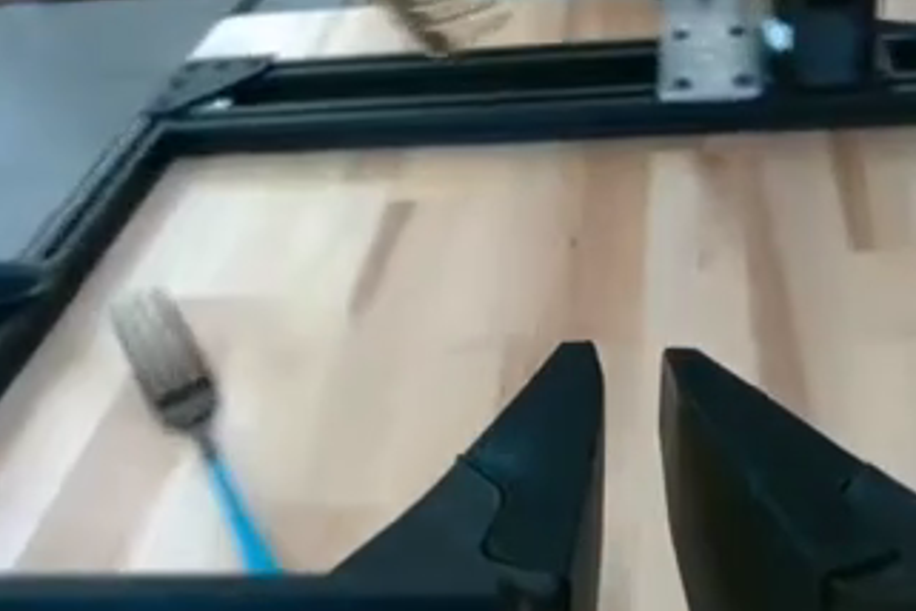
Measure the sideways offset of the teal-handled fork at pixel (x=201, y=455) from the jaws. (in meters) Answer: 0.144 m to the left.
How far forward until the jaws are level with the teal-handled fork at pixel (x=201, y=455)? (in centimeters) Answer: 20.5 cm.
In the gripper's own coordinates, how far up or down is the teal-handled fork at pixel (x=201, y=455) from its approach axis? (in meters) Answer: 0.149 m down.
